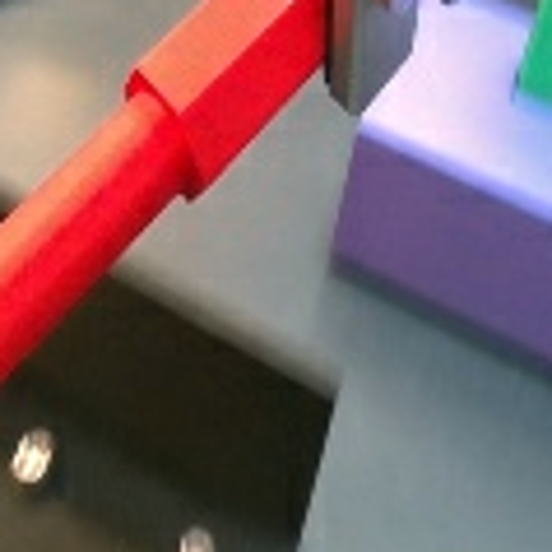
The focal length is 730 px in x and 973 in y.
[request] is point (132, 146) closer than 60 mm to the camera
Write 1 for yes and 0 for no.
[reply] 0
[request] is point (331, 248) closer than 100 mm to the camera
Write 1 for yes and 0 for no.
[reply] 0
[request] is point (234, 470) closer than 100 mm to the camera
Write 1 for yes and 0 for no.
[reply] 0
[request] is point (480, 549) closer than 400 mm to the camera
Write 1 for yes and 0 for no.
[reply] 1
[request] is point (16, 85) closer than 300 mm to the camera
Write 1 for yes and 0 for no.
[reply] 0
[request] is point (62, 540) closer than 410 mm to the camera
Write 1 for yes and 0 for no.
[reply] 1
